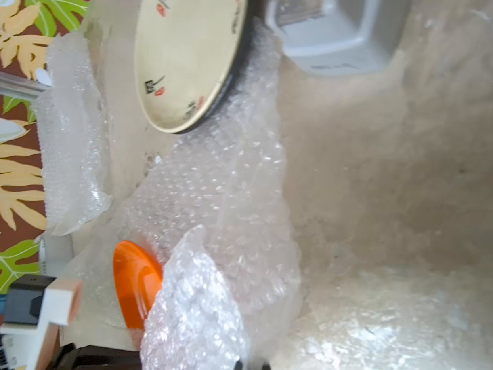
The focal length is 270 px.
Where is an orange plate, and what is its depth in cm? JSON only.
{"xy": [135, 267], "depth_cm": 28.9}
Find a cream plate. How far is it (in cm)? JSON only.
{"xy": [191, 20], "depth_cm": 23.3}
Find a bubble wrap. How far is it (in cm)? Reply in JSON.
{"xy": [68, 107], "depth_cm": 40.9}
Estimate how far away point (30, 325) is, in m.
0.220
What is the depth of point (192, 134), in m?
0.247
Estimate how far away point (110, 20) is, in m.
0.404
